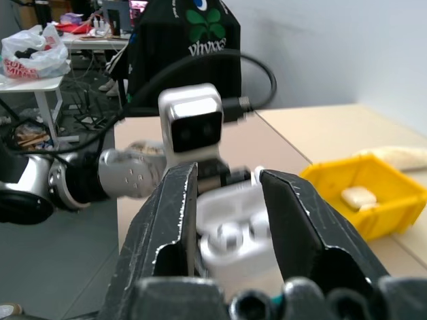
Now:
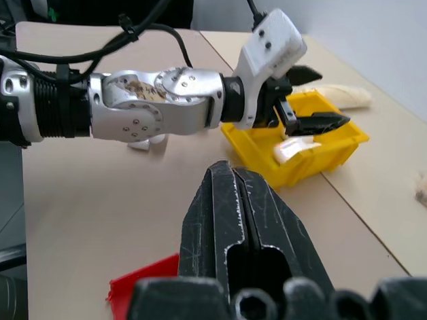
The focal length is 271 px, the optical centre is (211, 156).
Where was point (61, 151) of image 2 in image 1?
hidden
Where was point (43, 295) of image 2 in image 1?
out of view
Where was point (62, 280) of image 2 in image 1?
out of view
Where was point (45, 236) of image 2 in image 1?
hidden
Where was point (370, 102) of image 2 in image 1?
out of view
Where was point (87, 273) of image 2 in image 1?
out of view
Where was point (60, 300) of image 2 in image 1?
out of view
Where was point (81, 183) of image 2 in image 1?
hidden
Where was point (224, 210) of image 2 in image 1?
on the gripper
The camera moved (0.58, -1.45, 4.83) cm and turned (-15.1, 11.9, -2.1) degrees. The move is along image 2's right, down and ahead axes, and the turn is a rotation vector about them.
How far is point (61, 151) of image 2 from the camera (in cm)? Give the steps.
In image 1: hidden, so can't triangulate
Depth ≈ 33.3 cm
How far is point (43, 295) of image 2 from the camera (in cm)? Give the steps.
In image 1: out of view, so can't triangulate
Depth ≈ 22.4 cm
